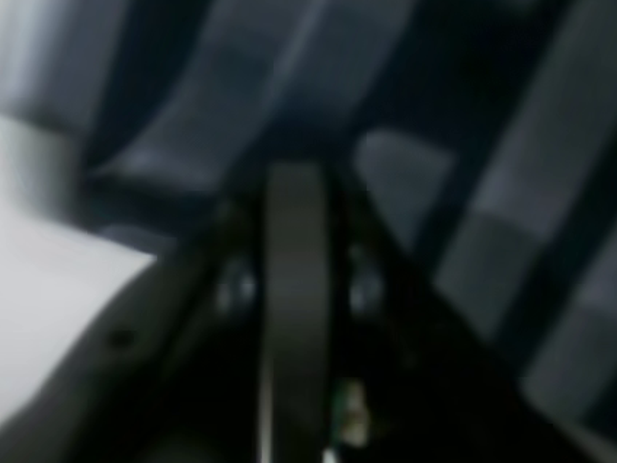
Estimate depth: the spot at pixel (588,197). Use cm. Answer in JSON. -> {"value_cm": 17.8}
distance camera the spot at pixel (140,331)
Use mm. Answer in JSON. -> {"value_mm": 84}
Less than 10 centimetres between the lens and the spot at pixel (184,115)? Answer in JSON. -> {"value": false}
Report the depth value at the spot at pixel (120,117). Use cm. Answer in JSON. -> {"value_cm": 19.7}
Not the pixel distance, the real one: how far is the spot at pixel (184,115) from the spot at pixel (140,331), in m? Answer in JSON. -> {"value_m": 0.116}
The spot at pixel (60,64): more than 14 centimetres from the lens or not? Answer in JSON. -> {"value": true}
